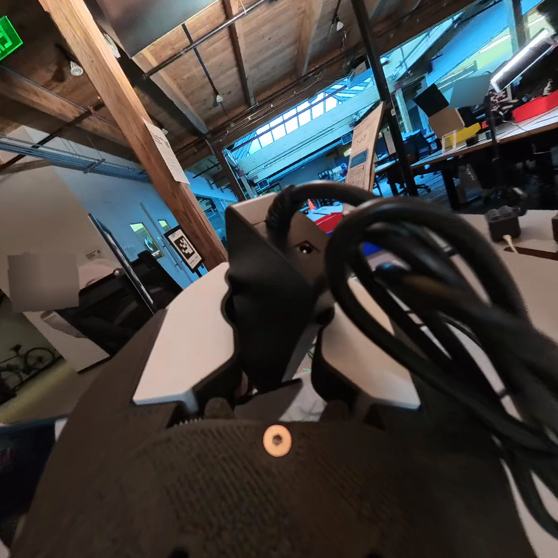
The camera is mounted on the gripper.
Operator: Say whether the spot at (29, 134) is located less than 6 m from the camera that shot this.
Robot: Yes.
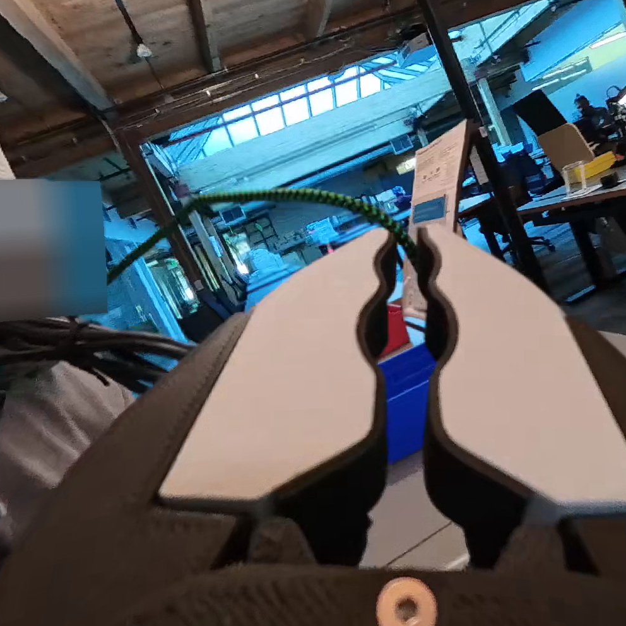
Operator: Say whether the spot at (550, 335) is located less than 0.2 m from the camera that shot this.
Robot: Yes.
